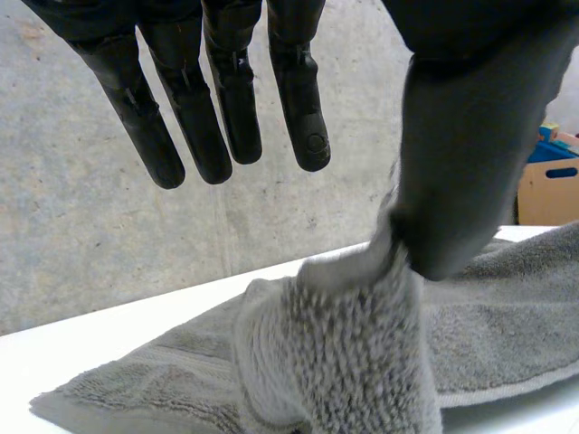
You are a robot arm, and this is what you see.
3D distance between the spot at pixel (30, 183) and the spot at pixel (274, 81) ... 0.463 m
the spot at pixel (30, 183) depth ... 0.490 m
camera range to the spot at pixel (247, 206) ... 0.689 m
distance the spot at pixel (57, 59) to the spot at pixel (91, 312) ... 0.374 m
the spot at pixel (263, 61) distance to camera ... 0.707 m
